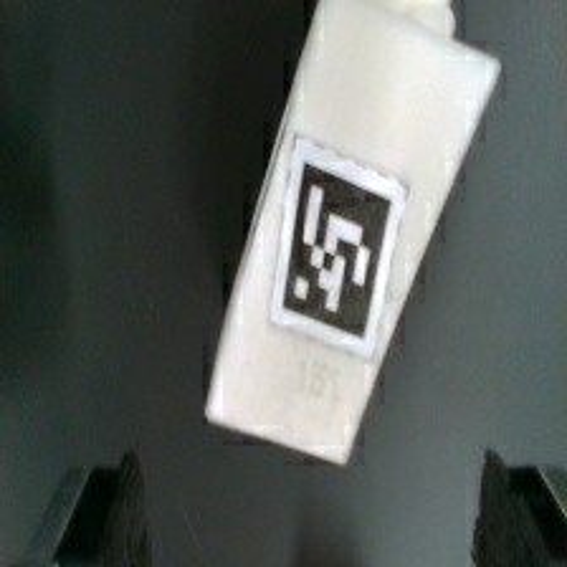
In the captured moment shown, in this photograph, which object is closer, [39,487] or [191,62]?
[191,62]

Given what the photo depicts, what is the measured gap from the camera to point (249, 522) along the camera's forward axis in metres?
0.15

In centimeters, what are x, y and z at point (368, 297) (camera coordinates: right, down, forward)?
(1.9, 0.2, 9.2)

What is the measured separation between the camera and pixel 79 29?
115 millimetres

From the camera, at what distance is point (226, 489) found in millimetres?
146

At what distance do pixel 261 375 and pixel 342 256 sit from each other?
0.083 ft

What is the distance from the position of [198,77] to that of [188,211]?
0.077 ft

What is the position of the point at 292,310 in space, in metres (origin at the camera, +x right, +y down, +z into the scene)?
(0.001, 0.004, 0.093)

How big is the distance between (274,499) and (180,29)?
0.312 ft

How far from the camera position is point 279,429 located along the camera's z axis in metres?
0.10

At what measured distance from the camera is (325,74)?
0.273 ft

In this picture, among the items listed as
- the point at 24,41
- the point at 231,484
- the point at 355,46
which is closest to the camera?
the point at 355,46

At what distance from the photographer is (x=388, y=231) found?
0.292 feet

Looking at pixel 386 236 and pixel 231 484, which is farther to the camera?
pixel 231 484

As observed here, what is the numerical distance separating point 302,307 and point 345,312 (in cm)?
1.0

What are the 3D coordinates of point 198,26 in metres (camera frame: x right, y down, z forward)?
(-0.025, -0.040, 0.114)

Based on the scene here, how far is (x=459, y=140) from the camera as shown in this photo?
0.277 feet

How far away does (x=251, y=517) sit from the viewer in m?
0.15

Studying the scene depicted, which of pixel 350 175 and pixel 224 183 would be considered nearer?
pixel 350 175

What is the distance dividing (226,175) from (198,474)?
6.3 centimetres

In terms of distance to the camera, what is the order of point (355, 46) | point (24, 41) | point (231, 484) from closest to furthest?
point (355, 46), point (24, 41), point (231, 484)

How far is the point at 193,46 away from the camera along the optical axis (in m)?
0.12

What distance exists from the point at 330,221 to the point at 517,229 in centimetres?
7.1
